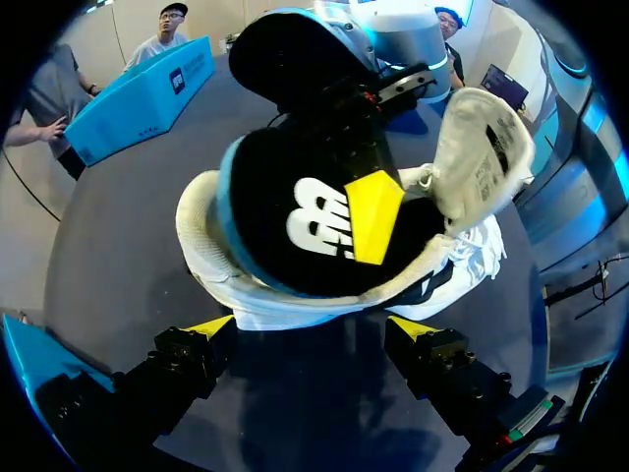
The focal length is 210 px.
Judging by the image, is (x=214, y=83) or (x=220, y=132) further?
(x=214, y=83)

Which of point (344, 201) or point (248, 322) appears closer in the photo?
point (344, 201)

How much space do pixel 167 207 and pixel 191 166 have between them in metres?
0.070

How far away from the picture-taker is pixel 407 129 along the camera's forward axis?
30.2 cm

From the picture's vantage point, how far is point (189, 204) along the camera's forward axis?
0.080 m

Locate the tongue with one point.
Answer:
(482, 147)

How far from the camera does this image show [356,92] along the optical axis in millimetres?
98

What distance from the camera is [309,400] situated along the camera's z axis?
0.449ft

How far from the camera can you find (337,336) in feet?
0.534

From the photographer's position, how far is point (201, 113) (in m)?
0.304

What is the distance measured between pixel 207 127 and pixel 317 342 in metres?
0.352

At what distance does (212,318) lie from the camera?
0.163 metres

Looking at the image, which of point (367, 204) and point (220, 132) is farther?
point (220, 132)

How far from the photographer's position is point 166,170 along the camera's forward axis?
237mm

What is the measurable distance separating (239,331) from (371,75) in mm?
218

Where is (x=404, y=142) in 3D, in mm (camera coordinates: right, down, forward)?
(146, -157, 282)

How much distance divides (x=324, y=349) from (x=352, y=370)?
0.031 m

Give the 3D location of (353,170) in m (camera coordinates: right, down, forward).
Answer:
(0.019, -0.033, 0.094)
